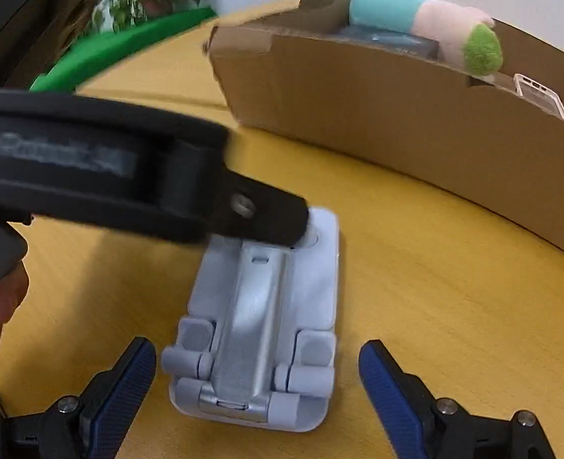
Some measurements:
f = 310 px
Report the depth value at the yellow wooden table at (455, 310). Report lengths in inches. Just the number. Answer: 4.8
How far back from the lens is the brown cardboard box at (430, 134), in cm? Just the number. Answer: 13.6
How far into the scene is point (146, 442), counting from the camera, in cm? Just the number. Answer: 9.4
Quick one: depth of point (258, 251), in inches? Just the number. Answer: 4.7
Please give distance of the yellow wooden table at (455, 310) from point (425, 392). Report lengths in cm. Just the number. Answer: 6.2
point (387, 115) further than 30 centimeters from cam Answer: No.
